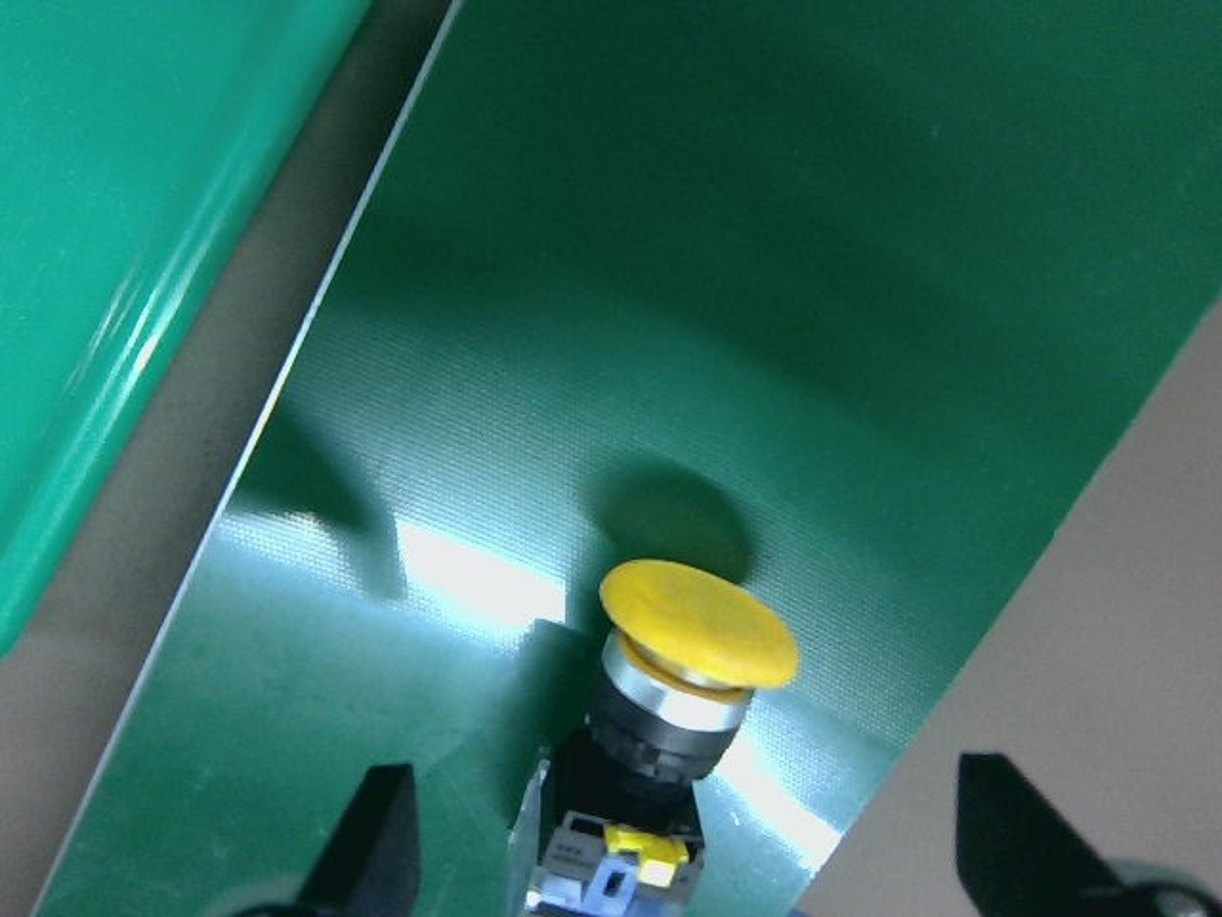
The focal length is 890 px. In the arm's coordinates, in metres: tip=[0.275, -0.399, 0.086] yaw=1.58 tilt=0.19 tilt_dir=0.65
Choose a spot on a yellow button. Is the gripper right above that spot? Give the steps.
Yellow button: at (694, 619)
Going straight down, the gripper lands at: (680, 778)
Offset right in the image ≈ 0.003 m
Offset up in the image ≈ 0.029 m
Image right, in the arm's axes = (cos(yaw), sin(yaw)) = (cos(1.58), sin(1.58)) = (-0.009, 1.000)
Image up, in the arm's axes = (-sin(yaw), cos(yaw)) = (-1.000, -0.009)
Move = offset right · image right + offset up · image up = 0.003 · (-0.009, 1.000) + 0.029 · (-1.000, -0.009) = (-0.029, 0.003) m
Target = tip + move = (0.275, -0.399) + (-0.029, 0.003) = (0.246, -0.396) m
Distance to move = √((-0.029)² + 0.003²) = 0.029 m
Lined up (within 0.02 m)? 0.029 ≥ 0.02, so no
